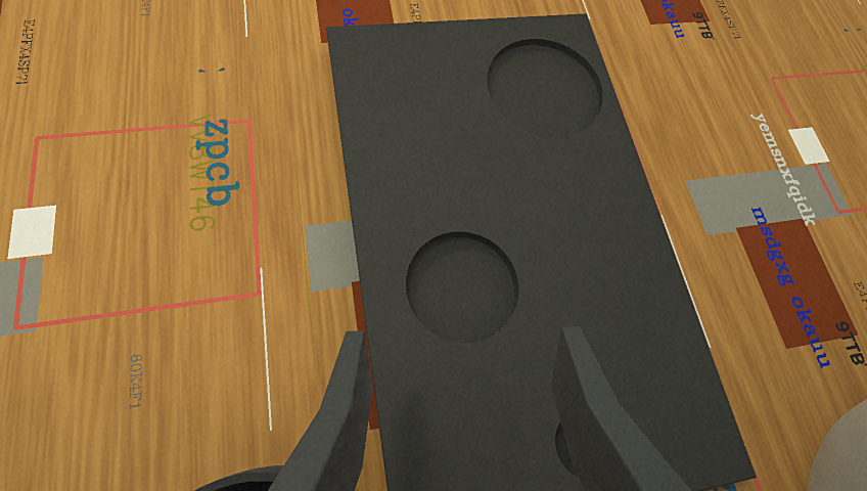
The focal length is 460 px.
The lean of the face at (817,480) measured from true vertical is 23°.
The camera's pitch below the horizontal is 69°.
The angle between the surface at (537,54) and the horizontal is 0°.
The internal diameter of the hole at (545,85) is 2 inches.
